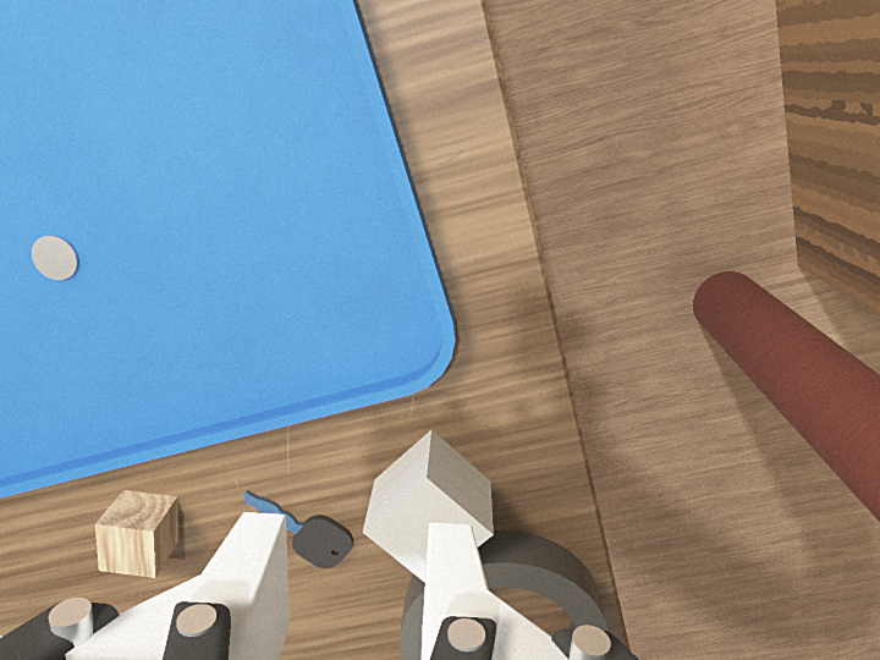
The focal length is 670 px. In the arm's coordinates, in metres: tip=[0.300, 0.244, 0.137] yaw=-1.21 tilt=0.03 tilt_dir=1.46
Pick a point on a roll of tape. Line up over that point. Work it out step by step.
Roll of tape: pixel (517, 570)
Where the gripper would land: (426, 266)
Error right in the picture: about 0.053 m
Error up in the picture: about -0.144 m
Picture right, in the arm's axes = (cos(yaw), sin(yaw)) = (cos(-1.21), sin(-1.21)) = (0.353, -0.936)
Picture up, in the arm's axes = (-sin(yaw), cos(yaw)) = (0.936, 0.353)
Move = error right * picture right + error up * picture up = 0.053 * (0.353, -0.936) + (-0.144) * (0.936, 0.353) = (-0.116, -0.100) m
New position = tip + move = (0.300, 0.244) + (-0.116, -0.100) = (0.184, 0.144) m
Distance to move = sqrt((-0.116)^2 + (-0.100)^2) = 0.153 m
Lined up already (within 0.02 m)? 0.153 >= 0.02, so no
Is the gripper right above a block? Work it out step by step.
Block: pixel (427, 499)
Where the gripper would land: (426, 266)
Error right in the picture: about 0.007 m
Error up in the picture: about -0.096 m
Picture right, in the arm's axes = (cos(yaw), sin(yaw)) = (cos(-1.21), sin(-1.21)) = (0.353, -0.936)
Picture up, in the arm's axes = (-sin(yaw), cos(yaw)) = (0.936, 0.353)
Move = error right * picture right + error up * picture up = 0.007 * (0.353, -0.936) + (-0.096) * (0.936, 0.353) = (-0.087, -0.040) m
New position = tip + move = (0.300, 0.244) + (-0.087, -0.040) = (0.213, 0.204) m
Distance to move = sqrt((-0.087)^2 + (-0.040)^2) = 0.096 m
Lined up (within 0.02 m)? 0.096 >= 0.02, so no
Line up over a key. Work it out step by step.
Key: pixel (311, 533)
Where the gripper would land: (426, 266)
Error right in the picture: about -0.052 m
Error up in the picture: about -0.148 m
Picture right, in the arm's axes = (cos(yaw), sin(yaw)) = (cos(-1.21), sin(-1.21)) = (0.353, -0.936)
Picture up, in the arm's axes = (-sin(yaw), cos(yaw)) = (0.936, 0.353)
Move = error right * picture right + error up * picture up = -0.052 * (0.353, -0.936) + (-0.148) * (0.936, 0.353) = (-0.157, -0.004) m
New position = tip + move = (0.300, 0.244) + (-0.157, -0.004) = (0.143, 0.240) m
Distance to move = sqrt((-0.157)^2 + (-0.004)^2) = 0.157 m
Lined up already (within 0.02 m)? 0.157 >= 0.02, so no
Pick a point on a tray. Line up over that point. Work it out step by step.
Tray: pixel (201, 230)
Where the gripper would land: (426, 266)
Error right in the picture: about -0.098 m
Error up in the picture: about 0.006 m
Picture right, in the arm's axes = (cos(yaw), sin(yaw)) = (cos(-1.21), sin(-1.21)) = (0.353, -0.936)
Picture up, in the arm's axes = (-sin(yaw), cos(yaw)) = (0.936, 0.353)
Move = error right * picture right + error up * picture up = -0.098 * (0.353, -0.936) + 0.006 * (0.936, 0.353) = (-0.029, 0.094) m
New position = tip + move = (0.300, 0.244) + (-0.029, 0.094) = (0.271, 0.338) m
Distance to move = sqrt((-0.029)^2 + 0.094^2) = 0.098 m
Lined up already (within 0.02 m)? 0.098 >= 0.02, so no
